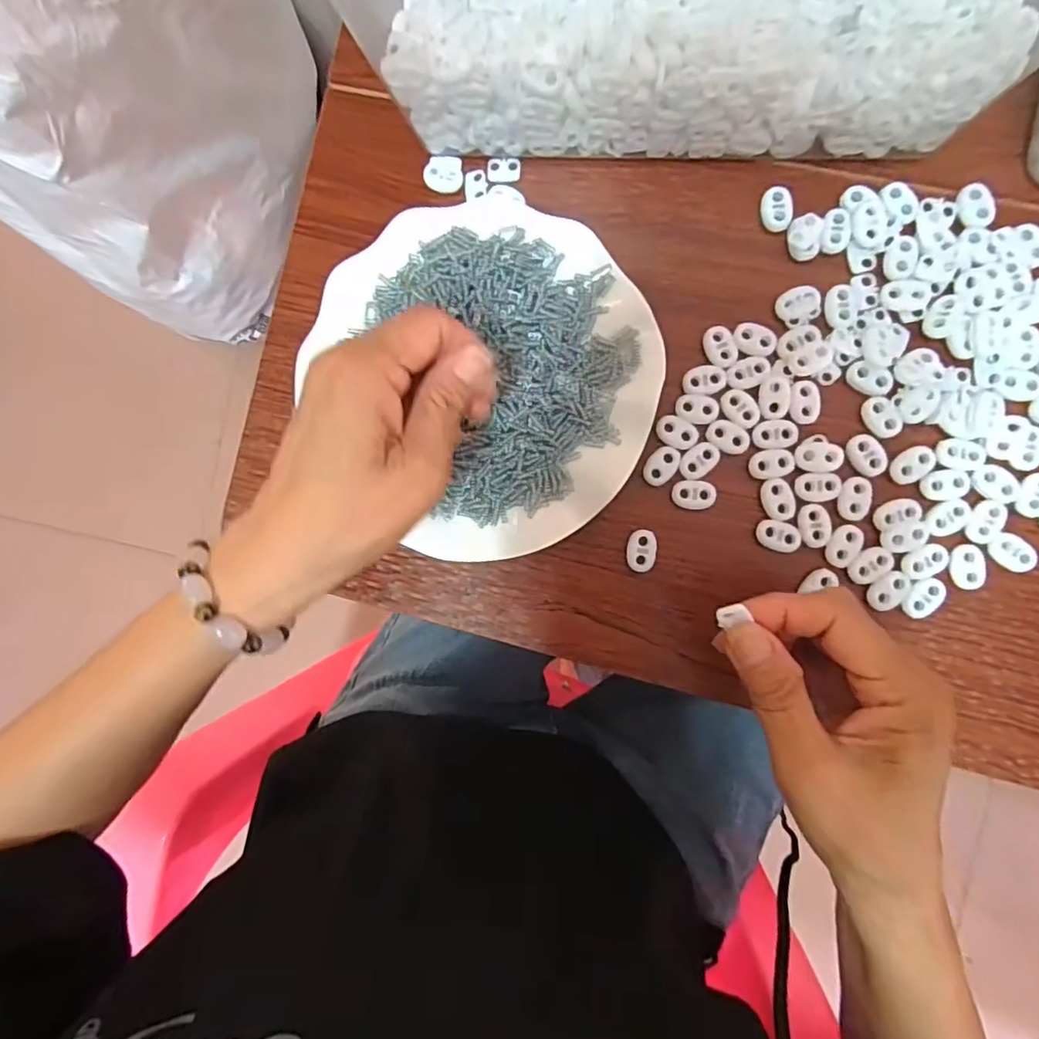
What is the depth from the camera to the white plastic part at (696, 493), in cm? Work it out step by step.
Opposite edges: (670, 495), (716, 495)
Actual span parallel to the image plane: about 2.5 cm
Apparent span = 716 - 670 = 46 px
Focal length: about 570 px
Depth = focal length * actual span / apparent span = 570 * 2.5 / 46 = 31.0 cm
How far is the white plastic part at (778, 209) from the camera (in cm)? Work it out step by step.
Opposite edges: (776, 185), (776, 234)
Actual span parallel to the image plane: about 2.6 cm
Apparent span = 234 - 185 = 49 px
Depth = focal length * actual span / apparent span = 570 * 2.6 / 49 = 30.2 cm
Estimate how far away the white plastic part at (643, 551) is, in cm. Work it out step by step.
Opposite edges: (641, 529), (641, 573)
Actual span parallel to the image plane: about 2.4 cm
Apparent span = 573 - 529 = 44 px
Depth = focal length * actual span / apparent span = 570 * 2.4 / 44 = 31.1 cm
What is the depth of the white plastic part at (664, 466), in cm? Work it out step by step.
Opposite edges: (675, 449), (649, 484)
Actual span parallel to the image plane: about 2.4 cm
Apparent span = sqrt((675 - 649)^2 + (484 - 449)^2) = 44 px
Depth = focal length * actual span / apparent span = 570 * 2.4 / 44 = 31.1 cm
